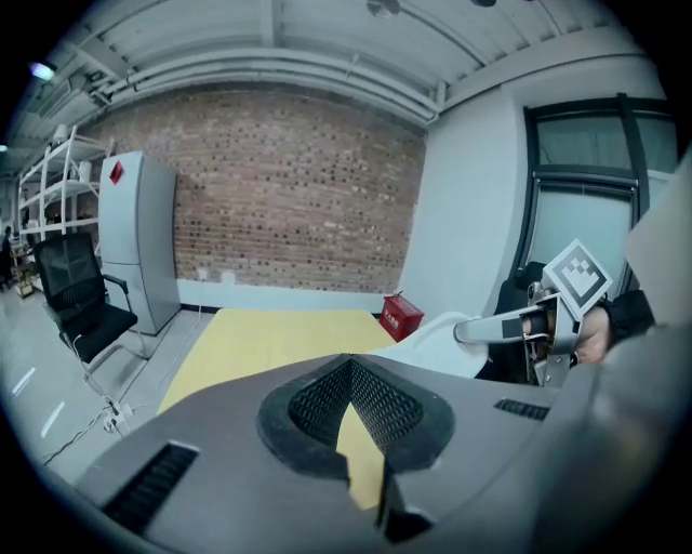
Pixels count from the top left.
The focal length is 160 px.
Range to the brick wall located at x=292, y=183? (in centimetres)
134.4 cm
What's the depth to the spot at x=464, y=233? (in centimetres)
118.2 cm
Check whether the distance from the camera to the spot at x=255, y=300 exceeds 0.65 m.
Yes
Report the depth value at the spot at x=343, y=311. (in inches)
25.1 in
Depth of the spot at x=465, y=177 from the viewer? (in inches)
44.4 in
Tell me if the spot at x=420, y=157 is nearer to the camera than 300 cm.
Yes
